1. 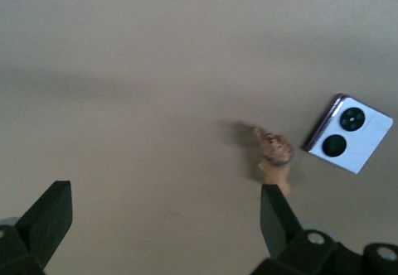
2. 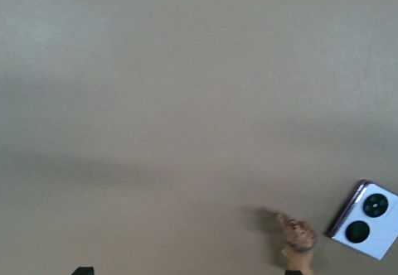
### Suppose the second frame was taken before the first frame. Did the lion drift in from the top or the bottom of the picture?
The bottom

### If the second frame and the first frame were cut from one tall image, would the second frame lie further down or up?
Up

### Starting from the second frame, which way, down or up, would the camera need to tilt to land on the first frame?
Down

